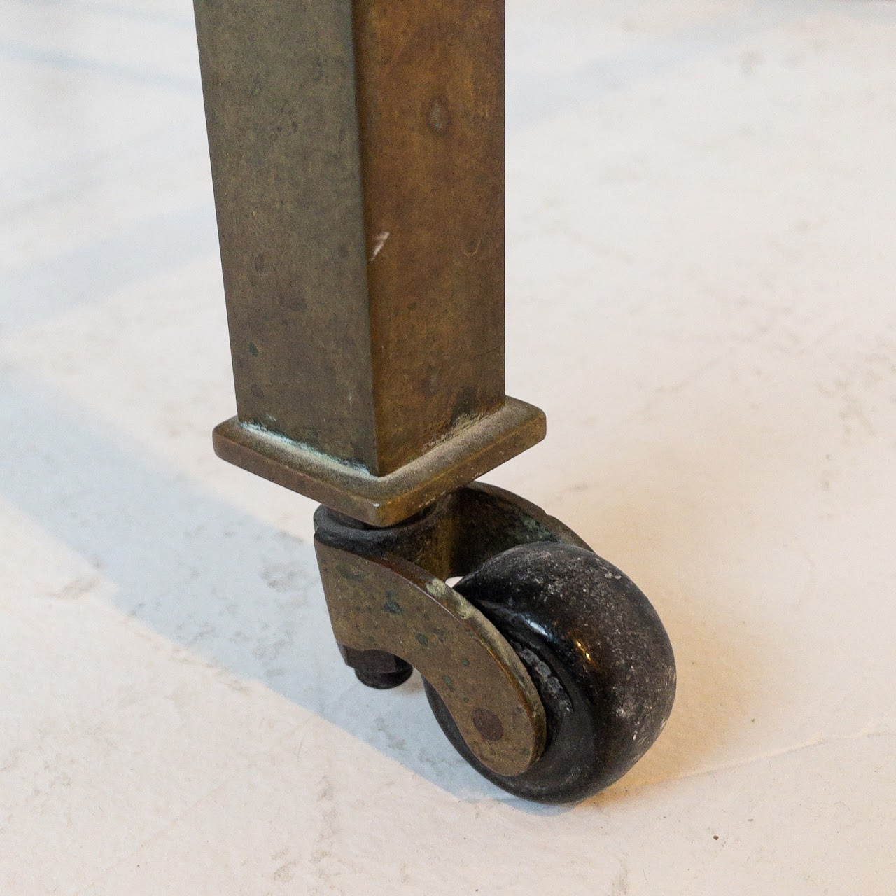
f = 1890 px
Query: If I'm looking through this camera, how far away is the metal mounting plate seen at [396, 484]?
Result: ~26.6 centimetres.
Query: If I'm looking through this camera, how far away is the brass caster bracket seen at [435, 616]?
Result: ~26.8 centimetres.
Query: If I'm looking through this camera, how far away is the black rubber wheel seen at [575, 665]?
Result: ~26.6 centimetres.
